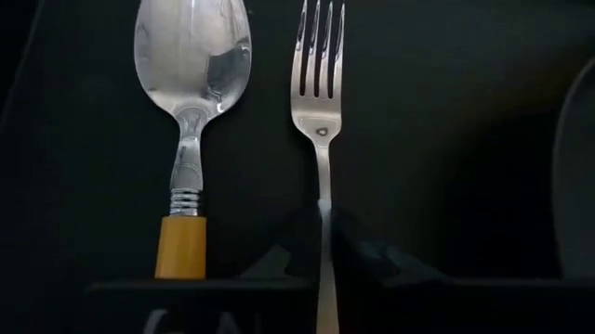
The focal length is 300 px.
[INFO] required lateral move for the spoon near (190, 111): left
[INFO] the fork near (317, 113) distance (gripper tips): 4.5 centimeters
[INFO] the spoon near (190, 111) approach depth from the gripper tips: 1.5 centimeters
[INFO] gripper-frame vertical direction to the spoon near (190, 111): up
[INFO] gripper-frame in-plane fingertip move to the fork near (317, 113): 0.3 centimeters to the left, 3.5 centimeters up
